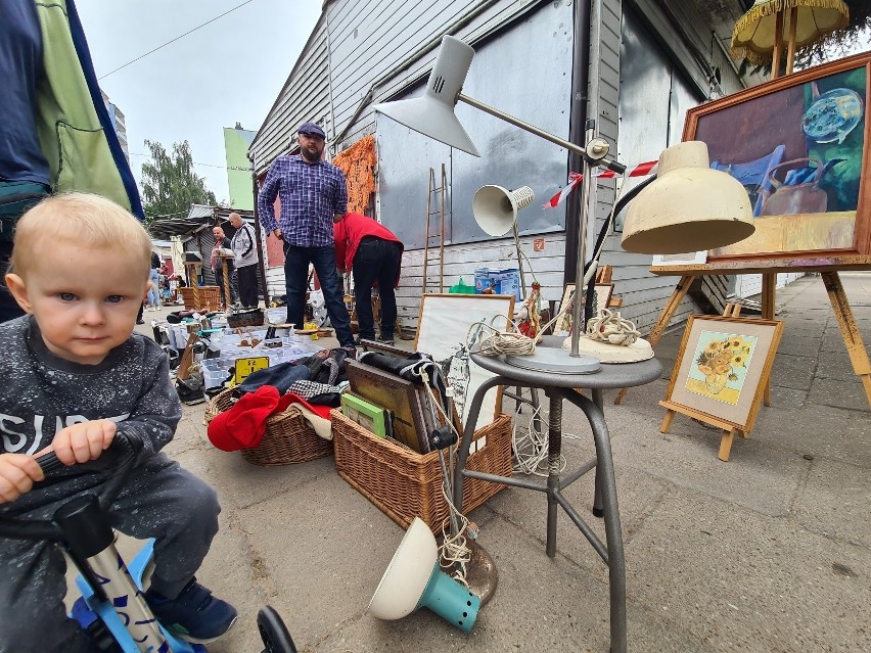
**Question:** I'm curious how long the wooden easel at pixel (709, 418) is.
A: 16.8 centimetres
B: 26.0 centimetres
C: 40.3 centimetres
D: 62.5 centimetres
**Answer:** C

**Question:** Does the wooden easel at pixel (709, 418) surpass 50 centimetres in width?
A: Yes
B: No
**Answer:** B

